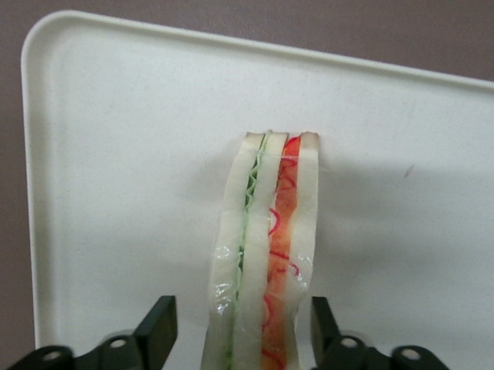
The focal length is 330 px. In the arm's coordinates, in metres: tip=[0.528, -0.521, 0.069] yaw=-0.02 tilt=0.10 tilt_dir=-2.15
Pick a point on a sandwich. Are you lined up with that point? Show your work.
Sandwich: at (267, 267)
Spot straight below the gripper: (245, 308)
Offset right in the image ≈ 0.011 m
Offset up in the image ≈ 0.025 m
Image right, in the arm's axes = (cos(yaw), sin(yaw)) = (cos(-0.02), sin(-0.02)) = (1.000, -0.020)
Image up, in the arm's axes = (-sin(yaw), cos(yaw)) = (0.020, 1.000)
Move = offset right * image right + offset up * image up = 0.011 * (1.000, -0.020) + 0.025 * (0.020, 1.000) = (0.011, 0.025) m
New position = tip + move = (0.528, -0.521) + (0.011, 0.025) = (0.539, -0.496) m
Length of the move = sqrt(0.011^2 + 0.025^2) = 0.027 m
Lined up (within 0.02 m)? 0.027 >= 0.02, so no
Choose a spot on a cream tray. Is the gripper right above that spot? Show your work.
Cream tray: at (125, 125)
Spot straight below the gripper: (245, 308)
Offset right in the image ≈ -0.081 m
Offset up in the image ≈ 0.089 m
Image right, in the arm's axes = (cos(yaw), sin(yaw)) = (cos(-0.02), sin(-0.02)) = (1.000, -0.020)
Image up, in the arm's axes = (-sin(yaw), cos(yaw)) = (0.020, 1.000)
Move = offset right * image right + offset up * image up = -0.081 * (1.000, -0.020) + 0.089 * (0.020, 1.000) = (-0.079, 0.091) m
New position = tip + move = (0.528, -0.521) + (-0.079, 0.091) = (0.449, -0.430) m
Length of the move = sqrt((-0.079)^2 + 0.091^2) = 0.121 m
Lined up (within 0.02 m)? 0.121 >= 0.02, so no
